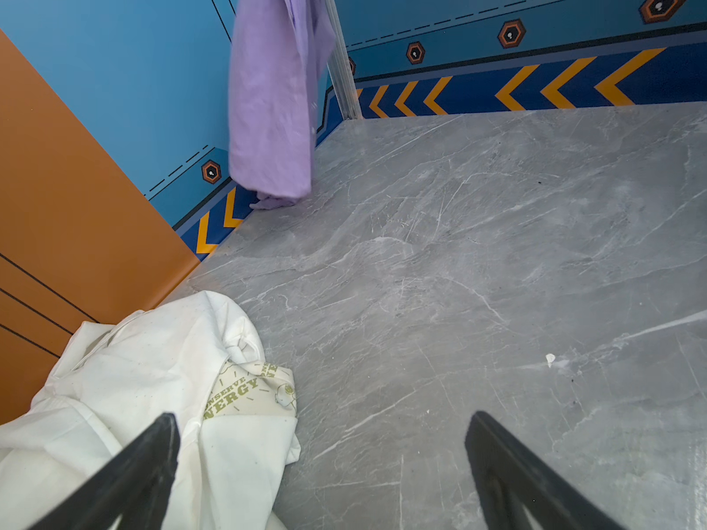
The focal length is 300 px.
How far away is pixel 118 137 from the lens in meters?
0.463

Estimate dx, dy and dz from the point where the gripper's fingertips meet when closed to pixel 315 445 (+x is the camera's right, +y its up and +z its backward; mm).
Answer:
(-32, -129, -220)

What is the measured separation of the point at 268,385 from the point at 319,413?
65 mm

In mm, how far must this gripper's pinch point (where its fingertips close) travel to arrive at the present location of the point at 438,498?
232

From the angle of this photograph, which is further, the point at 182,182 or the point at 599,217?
the point at 182,182

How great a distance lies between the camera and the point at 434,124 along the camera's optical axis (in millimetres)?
673

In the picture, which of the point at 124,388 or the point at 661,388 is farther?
the point at 124,388

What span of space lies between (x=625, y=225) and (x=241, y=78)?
535 millimetres

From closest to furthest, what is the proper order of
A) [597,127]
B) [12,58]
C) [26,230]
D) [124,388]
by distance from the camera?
[124,388]
[12,58]
[26,230]
[597,127]

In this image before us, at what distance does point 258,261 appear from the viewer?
0.541 m

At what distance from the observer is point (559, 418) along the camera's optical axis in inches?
11.03

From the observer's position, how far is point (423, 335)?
36.2 cm

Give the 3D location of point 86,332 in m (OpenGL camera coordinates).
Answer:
(-0.441, -0.104, -0.450)

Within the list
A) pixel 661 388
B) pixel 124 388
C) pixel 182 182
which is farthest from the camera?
pixel 182 182

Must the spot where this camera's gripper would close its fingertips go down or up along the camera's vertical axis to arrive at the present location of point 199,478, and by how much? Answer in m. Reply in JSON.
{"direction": "down", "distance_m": 0.124}

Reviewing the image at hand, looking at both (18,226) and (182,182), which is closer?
(18,226)

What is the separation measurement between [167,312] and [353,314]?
270 mm

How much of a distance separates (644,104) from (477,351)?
0.490m

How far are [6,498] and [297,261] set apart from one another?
40.4cm

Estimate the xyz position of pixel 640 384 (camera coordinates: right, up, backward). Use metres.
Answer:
(0.243, -0.096, -0.282)

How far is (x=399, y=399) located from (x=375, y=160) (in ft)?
1.554

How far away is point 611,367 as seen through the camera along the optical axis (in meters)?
0.295

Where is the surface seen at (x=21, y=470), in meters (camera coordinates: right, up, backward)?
(-0.324, -0.189, -0.262)

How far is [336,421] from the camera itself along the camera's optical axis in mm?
324

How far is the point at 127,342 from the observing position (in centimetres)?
36.5

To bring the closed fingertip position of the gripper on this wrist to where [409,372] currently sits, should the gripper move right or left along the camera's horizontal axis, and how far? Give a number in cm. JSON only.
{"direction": "right", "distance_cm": 7.0}

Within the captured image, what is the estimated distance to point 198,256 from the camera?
0.627 m
